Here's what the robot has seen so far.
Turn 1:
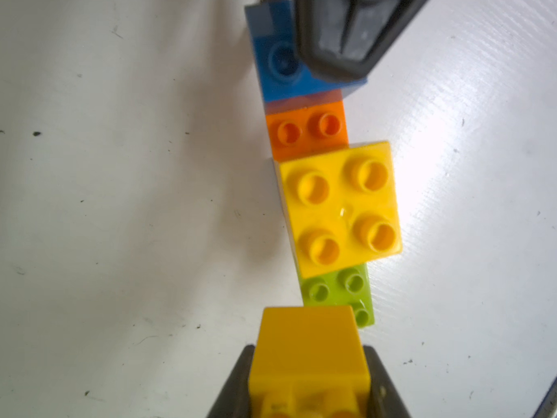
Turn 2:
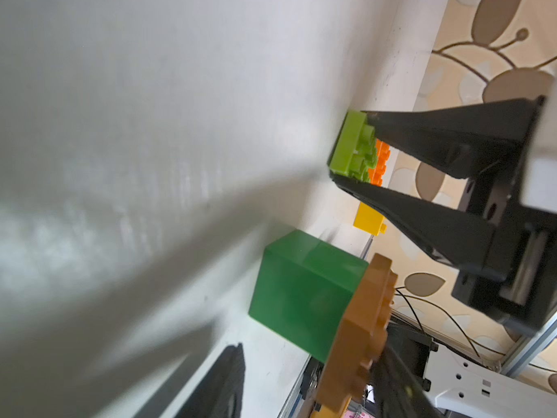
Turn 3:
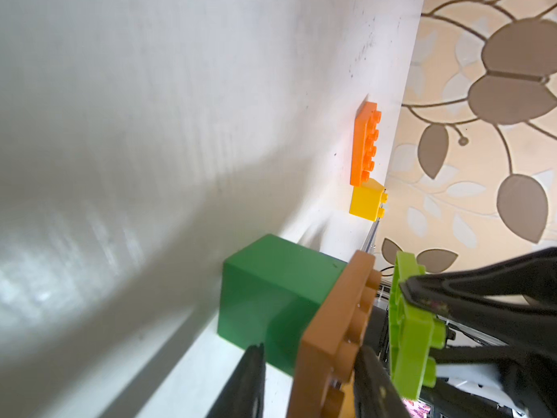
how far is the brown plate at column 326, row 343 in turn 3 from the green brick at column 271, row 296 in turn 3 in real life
around 2.9 cm
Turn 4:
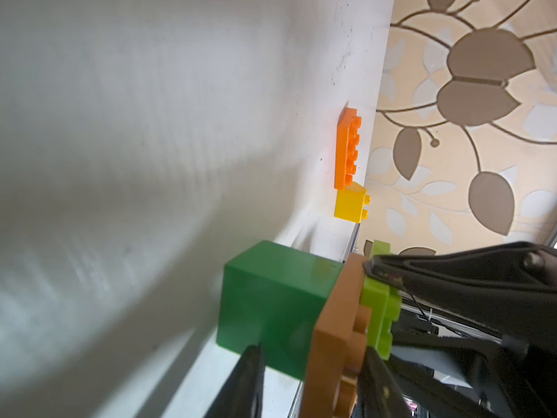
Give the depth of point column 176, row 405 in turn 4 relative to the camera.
around 9.1 cm
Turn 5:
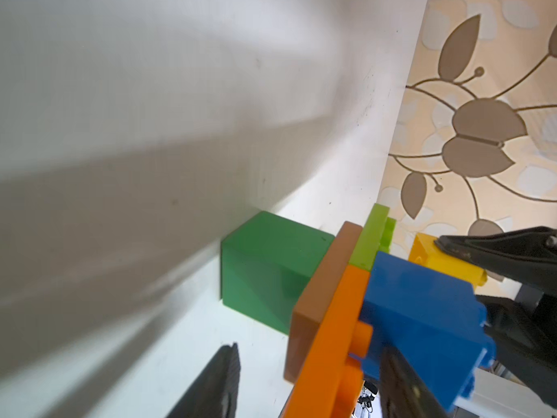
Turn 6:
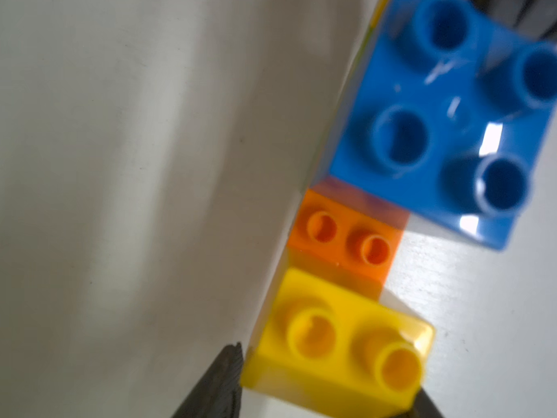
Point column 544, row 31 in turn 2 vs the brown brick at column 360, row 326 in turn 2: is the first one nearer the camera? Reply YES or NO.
NO
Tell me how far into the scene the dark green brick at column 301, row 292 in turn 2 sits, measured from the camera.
around 10.5 cm
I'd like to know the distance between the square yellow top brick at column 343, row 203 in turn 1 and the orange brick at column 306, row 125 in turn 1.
around 3.4 cm
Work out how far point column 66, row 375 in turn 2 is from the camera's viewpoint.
around 5.4 cm
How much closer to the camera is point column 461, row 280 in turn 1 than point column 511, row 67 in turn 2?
22.8 cm
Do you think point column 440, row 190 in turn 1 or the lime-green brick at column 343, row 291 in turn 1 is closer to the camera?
the lime-green brick at column 343, row 291 in turn 1
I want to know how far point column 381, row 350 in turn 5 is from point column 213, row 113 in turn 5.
around 9.1 cm
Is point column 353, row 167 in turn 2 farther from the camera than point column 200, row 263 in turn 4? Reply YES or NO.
YES
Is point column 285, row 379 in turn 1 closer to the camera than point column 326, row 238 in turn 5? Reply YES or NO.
YES
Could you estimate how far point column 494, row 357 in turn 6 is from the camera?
around 13.5 cm
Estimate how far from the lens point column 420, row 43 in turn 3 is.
around 45.5 cm
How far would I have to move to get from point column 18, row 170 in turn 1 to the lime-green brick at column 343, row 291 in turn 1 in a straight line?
around 17.9 cm
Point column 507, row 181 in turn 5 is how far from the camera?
around 51.7 cm
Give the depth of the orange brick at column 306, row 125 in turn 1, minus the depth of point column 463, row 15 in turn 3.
-30.1 cm
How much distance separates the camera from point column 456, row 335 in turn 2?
around 66.6 cm
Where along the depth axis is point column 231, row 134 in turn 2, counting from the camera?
around 6.6 cm
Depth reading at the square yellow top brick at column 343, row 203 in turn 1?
around 9.3 cm
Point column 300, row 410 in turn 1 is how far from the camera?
around 7.4 cm
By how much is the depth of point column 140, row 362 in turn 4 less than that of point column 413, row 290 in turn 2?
60.8 cm
